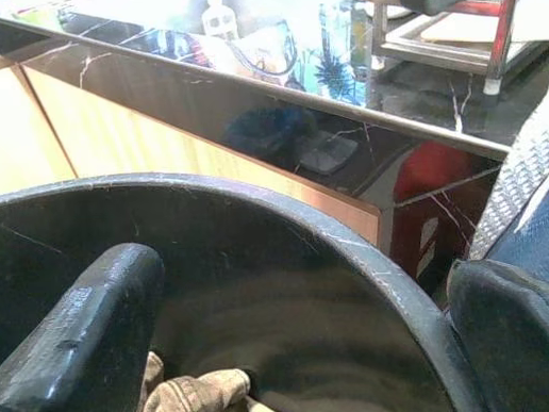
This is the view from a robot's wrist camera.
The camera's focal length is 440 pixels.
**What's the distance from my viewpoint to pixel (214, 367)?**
~24.9 cm

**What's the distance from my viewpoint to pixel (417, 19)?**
~39.9 cm

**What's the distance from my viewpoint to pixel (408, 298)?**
~11.6 cm

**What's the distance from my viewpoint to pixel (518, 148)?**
~24.9 cm

